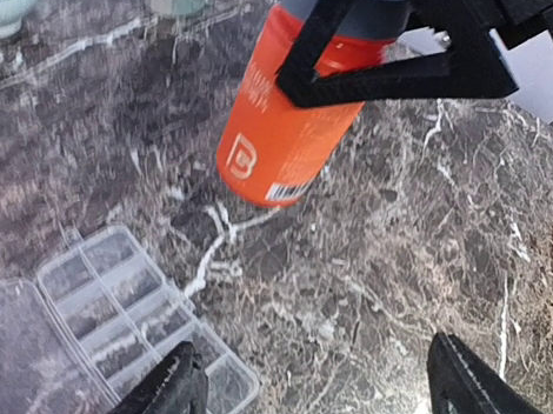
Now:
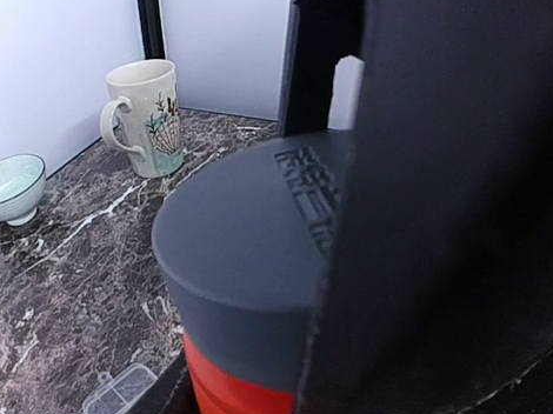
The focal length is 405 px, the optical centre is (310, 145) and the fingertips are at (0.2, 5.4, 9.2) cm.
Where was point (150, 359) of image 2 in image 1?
[131, 223]
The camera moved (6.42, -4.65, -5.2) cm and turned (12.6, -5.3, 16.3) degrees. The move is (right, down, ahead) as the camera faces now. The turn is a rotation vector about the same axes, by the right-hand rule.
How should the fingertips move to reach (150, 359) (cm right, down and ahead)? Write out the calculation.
Same point in image 1: (131, 223)
Lens distortion: too large to triangulate
Depth ~ 28.6 cm
Right of the camera ~ -13.3 cm
Down from the camera ~ 17.8 cm
Offset = (right, down, depth) - fingertips = (-13.3, 17.8, 28.6) - (0.2, 5.4, 9.2) = (-13.5, 12.4, 19.4) cm
Is that point where the fingertips would close? no
